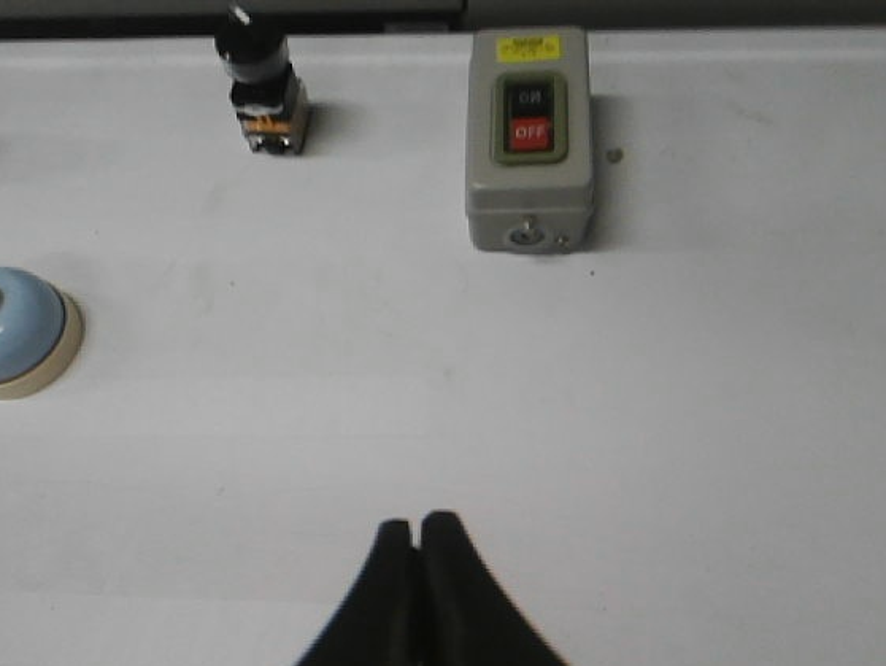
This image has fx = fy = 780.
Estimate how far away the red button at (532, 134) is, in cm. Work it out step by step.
True span ~ 1.8 cm
Edges: (510, 134), (550, 134)
Span in pixels = 550 - 510 = 40 px
Depth = focal length * true span / span in pixels = 780 * 1.8 / 40 = 35.1 cm
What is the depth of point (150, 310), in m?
0.400
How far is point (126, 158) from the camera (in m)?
0.451
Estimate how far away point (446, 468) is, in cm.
34.9
